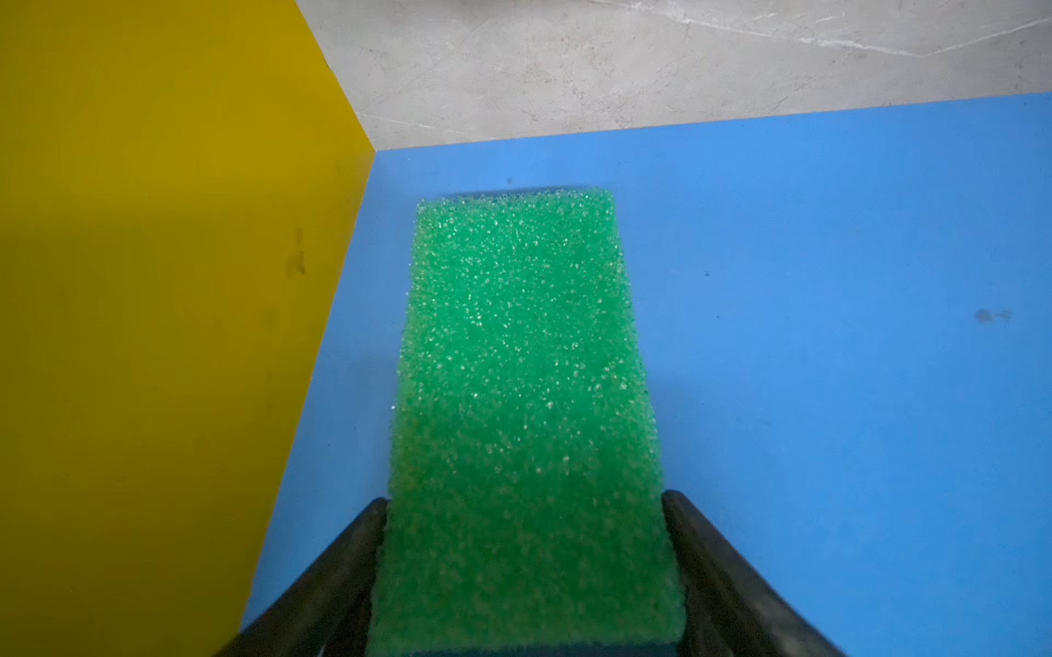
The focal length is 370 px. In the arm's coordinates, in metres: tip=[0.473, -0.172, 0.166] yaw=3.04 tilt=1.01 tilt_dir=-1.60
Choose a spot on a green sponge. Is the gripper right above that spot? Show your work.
Green sponge: at (527, 548)
Spot straight below the gripper: (522, 524)
Offset right in the image ~ 0.002 m
Offset up in the image ~ -0.005 m
Image right, in the arm's axes = (cos(yaw), sin(yaw)) = (cos(3.04), sin(3.04)) = (-0.995, 0.101)
Image up, in the arm's axes = (-sin(yaw), cos(yaw)) = (-0.101, -0.995)
Move = offset right * image right + offset up * image up = 0.002 * (-0.995, 0.101) + (-0.005) * (-0.101, -0.995) = (-0.001, 0.005) m
Goal = tip + move = (0.473, -0.172) + (-0.001, 0.005) = (0.472, -0.167) m
Distance to move = sqrt((-0.001)**2 + 0.005**2) = 0.005 m
Lined up (within 0.02 m)? 0.005 < 0.02, so yes
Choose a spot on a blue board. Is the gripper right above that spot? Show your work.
Blue board: at (838, 247)
Spot straight below the gripper: (522, 524)
Offset right in the image ~ 0.111 m
Offset up in the image ~ 0.079 m
Image right, in the arm's axes = (cos(yaw), sin(yaw)) = (cos(3.04), sin(3.04)) = (-0.995, 0.101)
Image up, in the arm's axes = (-sin(yaw), cos(yaw)) = (-0.101, -0.995)
Move = offset right * image right + offset up * image up = 0.111 * (-0.995, 0.101) + 0.079 * (-0.101, -0.995) = (-0.118, -0.067) m
Goal = tip + move = (0.473, -0.172) + (-0.118, -0.067) = (0.355, -0.239) m
Distance to move = sqrt((-0.118)**2 + (-0.067)**2) = 0.136 m
Lined up (within 0.02 m)? 0.136 >= 0.02, so no
